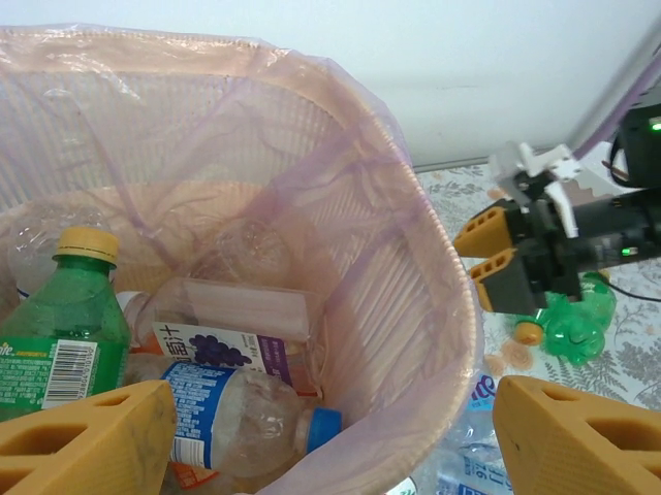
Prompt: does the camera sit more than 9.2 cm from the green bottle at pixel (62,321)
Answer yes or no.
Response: yes

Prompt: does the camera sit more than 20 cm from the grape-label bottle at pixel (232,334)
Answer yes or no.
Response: yes

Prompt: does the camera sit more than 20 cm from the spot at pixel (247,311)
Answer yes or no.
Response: yes

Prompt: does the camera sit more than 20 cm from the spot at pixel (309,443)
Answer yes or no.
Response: yes

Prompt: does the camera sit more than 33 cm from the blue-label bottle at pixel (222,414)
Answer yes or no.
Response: no

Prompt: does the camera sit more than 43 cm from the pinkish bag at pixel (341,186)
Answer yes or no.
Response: no

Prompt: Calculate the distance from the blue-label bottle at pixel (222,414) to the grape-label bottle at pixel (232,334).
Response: 4.9 cm

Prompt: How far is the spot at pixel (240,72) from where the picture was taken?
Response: 24.2 cm

